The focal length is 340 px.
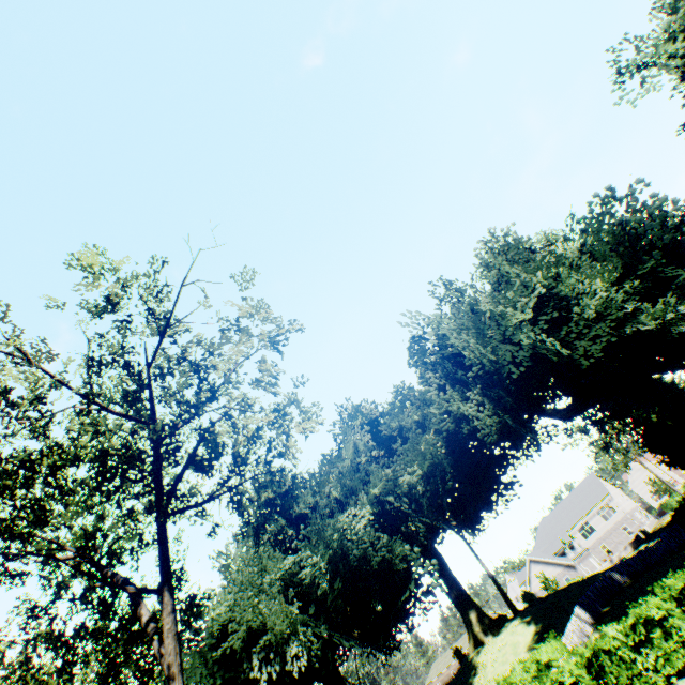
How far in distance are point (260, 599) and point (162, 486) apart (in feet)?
73.2

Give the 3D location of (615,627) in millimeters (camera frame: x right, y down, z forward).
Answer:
(10592, 11048, 13266)

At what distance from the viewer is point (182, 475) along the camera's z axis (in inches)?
596

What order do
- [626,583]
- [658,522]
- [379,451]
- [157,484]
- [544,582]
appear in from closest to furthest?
[157,484] < [626,583] < [379,451] < [544,582] < [658,522]

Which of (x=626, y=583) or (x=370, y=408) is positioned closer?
(x=626, y=583)

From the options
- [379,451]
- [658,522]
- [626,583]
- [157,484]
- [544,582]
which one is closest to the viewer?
[157,484]

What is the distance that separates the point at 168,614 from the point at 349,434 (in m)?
27.0

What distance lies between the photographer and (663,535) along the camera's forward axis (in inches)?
1220

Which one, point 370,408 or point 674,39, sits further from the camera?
point 370,408

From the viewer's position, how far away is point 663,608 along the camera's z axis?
12289 millimetres

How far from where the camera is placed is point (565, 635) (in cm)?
2089

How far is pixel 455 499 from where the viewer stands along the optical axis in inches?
1553

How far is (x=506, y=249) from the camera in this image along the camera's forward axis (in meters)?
33.6

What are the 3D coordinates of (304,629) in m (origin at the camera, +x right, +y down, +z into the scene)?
(-2.70, 20.45, 24.38)

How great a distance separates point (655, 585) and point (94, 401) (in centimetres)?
2284

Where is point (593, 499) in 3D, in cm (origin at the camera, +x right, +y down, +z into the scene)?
(4575, 2858, 6244)

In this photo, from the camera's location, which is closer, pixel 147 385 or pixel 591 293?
pixel 147 385

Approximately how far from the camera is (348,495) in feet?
116

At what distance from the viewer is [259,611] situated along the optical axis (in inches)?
1015

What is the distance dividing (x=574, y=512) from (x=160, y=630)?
2980 inches

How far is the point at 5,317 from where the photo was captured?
44.1 feet

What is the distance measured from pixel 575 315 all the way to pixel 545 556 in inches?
2254

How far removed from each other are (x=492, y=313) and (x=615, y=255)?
30.9ft
